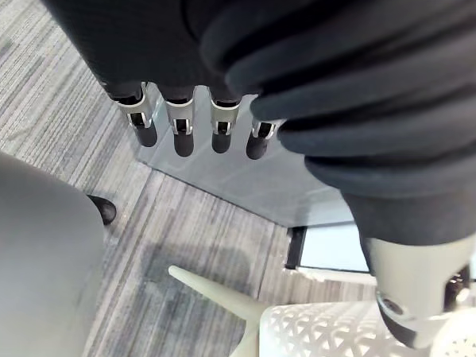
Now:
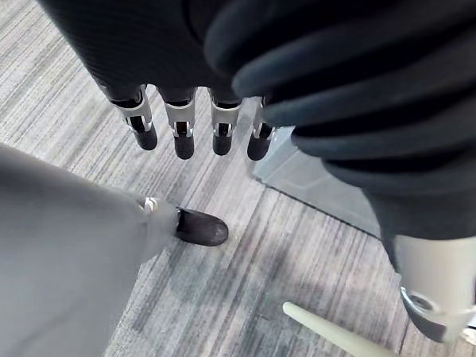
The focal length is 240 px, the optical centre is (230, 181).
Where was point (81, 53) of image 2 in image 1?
on the gripper
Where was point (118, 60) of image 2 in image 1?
on the gripper
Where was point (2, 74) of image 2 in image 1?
out of view
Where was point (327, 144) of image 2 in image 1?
on the gripper
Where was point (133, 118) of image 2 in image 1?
on the gripper
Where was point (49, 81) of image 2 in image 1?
out of view
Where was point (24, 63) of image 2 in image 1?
out of view
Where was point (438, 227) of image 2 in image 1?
on the gripper
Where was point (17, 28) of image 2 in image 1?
out of view
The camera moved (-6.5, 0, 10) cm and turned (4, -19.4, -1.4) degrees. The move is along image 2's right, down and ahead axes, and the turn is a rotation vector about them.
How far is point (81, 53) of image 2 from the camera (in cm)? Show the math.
In image 1: it moves with the camera, so can't triangulate
Estimated depth ≈ 7.6 cm
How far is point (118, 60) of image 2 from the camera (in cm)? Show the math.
In image 1: it moves with the camera, so can't triangulate
Estimated depth ≈ 7.6 cm
